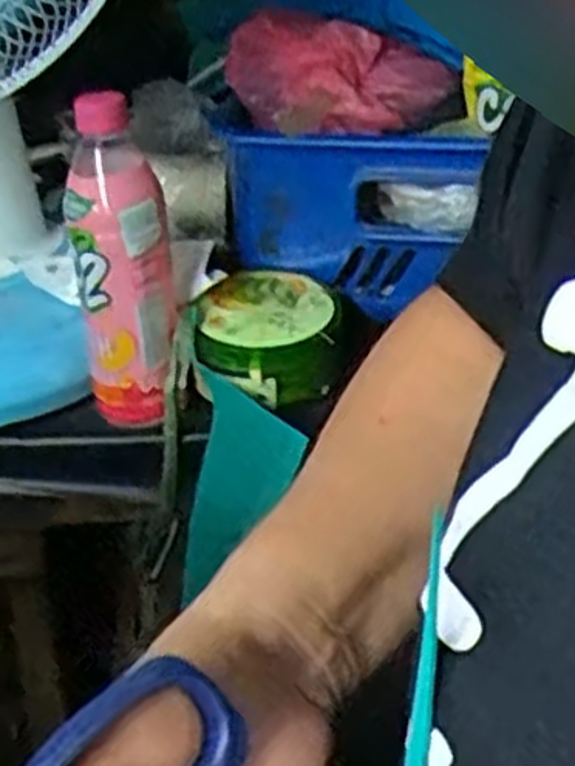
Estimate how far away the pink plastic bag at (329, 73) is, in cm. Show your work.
Edges: (225, 61), (457, 100)
Real size ≈ 16.7 cm
Apparent size = sqrt((457 - 225)^2 + (100 - 61)^2) = 235 px
Focal length ≈ 1060 px
Distance = focal length * real size / apparent size = 1060 * 16.7 / 235 = 75.3 cm
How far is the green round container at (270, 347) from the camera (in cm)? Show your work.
Edges: (192, 339), (350, 339)
Real size ≈ 10.5 cm
Apparent size = 350 - 192 = 158 px
Distance = focal length * real size / apparent size = 1060 * 10.5 / 158 = 70.4 cm
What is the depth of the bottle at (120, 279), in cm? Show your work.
Edges: (94, 91), (149, 427)
Real size ≈ 21.3 cm
Apparent size = sqrt((149 - 94)^2 + (427 - 91)^2) = 340 px
Distance = focal length * real size / apparent size = 1060 * 21.3 / 340 = 66.4 cm
